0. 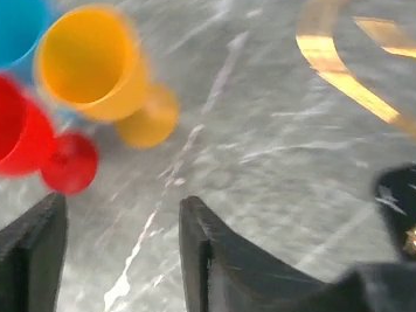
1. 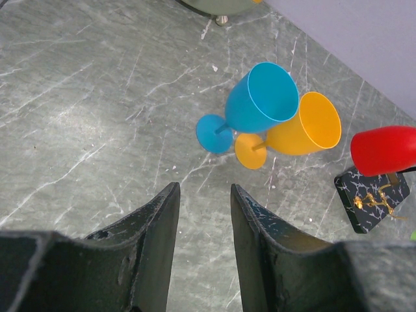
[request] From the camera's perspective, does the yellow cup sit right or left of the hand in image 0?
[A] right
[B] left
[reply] [B] left
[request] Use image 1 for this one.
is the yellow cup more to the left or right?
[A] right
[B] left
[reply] [A] right
